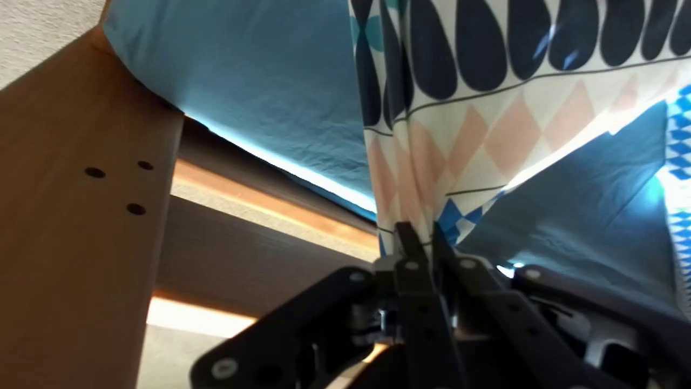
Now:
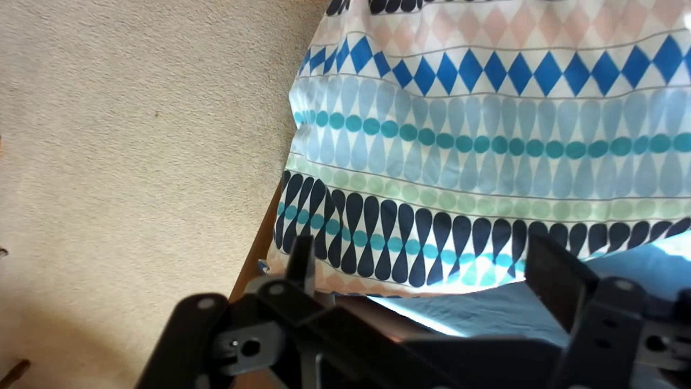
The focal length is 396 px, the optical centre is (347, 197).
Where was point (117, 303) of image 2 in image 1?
out of view
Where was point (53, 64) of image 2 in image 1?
out of view
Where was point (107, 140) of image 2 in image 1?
out of view
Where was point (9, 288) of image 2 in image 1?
out of view
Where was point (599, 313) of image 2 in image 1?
on the gripper
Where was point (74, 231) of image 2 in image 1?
out of view
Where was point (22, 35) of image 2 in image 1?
out of view
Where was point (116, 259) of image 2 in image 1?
out of view
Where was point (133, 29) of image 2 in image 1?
out of view
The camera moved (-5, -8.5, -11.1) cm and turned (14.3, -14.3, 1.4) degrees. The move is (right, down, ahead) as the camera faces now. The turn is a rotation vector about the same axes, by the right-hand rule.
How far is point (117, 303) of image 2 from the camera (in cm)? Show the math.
Match in image 1: out of view, so can't triangulate
Depth by eye ≈ 114.6 cm
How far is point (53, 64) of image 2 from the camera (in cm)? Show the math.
Match in image 1: out of view, so can't triangulate
Depth by eye ≈ 94.9 cm
